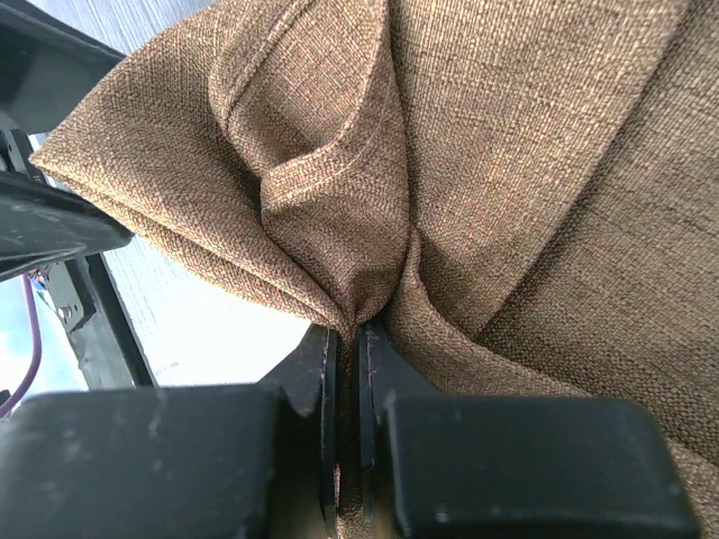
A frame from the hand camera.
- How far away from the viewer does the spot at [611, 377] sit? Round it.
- 0.10 m
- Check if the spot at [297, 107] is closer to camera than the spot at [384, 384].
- no
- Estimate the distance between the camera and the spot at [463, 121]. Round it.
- 0.11 m
